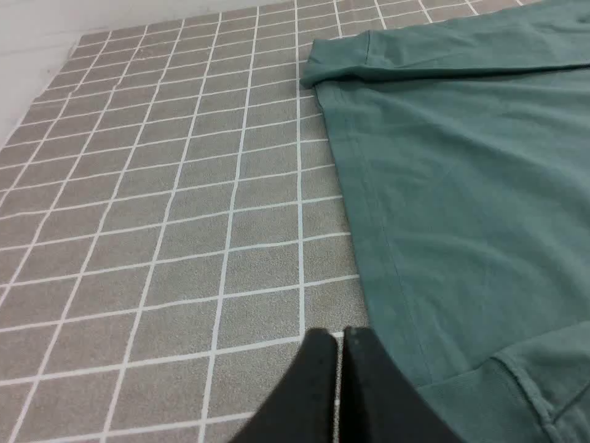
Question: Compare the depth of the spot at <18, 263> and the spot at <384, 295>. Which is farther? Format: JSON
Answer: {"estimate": "spot at <18, 263>"}

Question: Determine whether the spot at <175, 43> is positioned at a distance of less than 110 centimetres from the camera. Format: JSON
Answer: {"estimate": true}

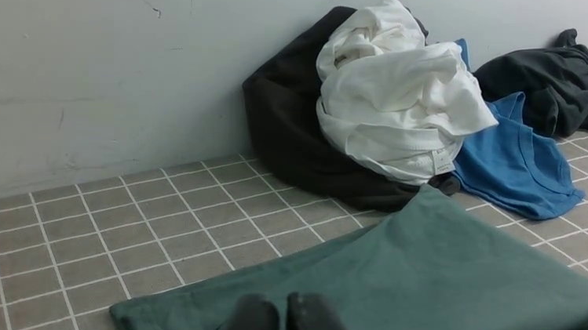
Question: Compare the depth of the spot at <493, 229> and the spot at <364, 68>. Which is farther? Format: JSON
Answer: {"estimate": "spot at <364, 68>"}

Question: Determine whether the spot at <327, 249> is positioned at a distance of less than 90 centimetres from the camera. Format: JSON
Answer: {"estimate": true}

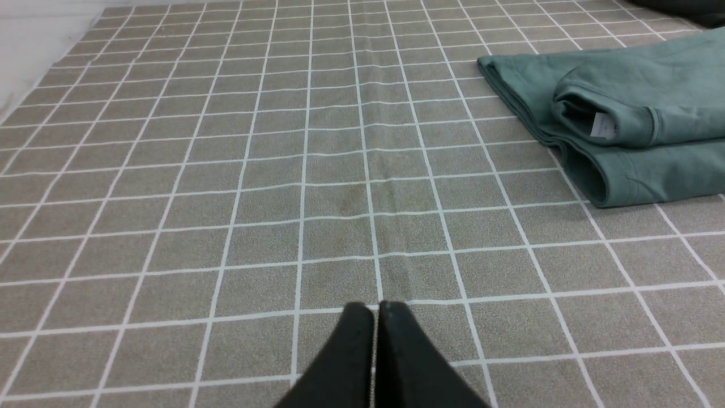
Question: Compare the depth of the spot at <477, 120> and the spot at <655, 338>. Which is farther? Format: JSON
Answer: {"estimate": "spot at <477, 120>"}

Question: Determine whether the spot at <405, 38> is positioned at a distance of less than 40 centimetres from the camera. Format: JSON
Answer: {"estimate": false}

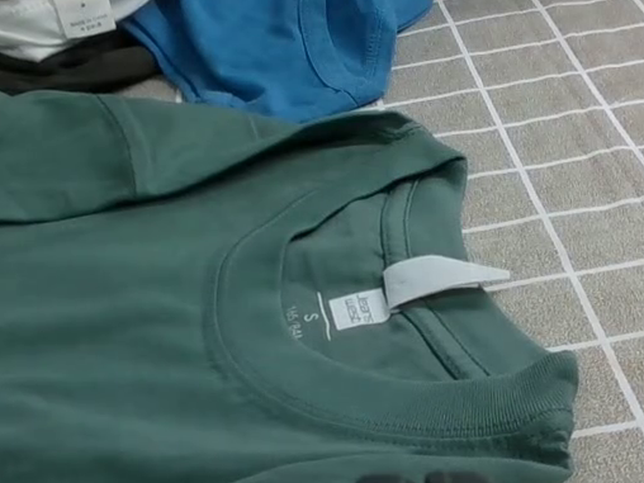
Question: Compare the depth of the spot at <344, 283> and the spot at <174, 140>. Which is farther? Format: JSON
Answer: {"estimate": "spot at <174, 140>"}

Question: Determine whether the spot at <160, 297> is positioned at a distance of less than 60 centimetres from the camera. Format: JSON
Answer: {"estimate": true}

